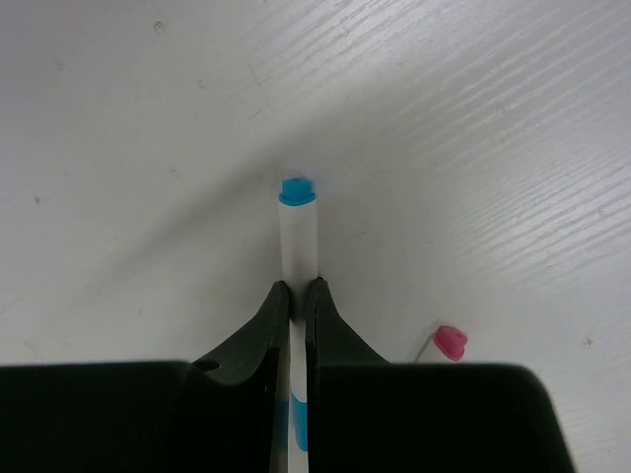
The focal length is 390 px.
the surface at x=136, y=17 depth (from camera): 12.8cm
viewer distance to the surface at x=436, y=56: 12.1cm
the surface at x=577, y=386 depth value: 15.9cm
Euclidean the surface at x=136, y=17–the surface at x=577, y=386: 21.7cm
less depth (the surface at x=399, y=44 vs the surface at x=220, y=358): the surface at x=220, y=358
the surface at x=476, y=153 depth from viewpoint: 13.0cm
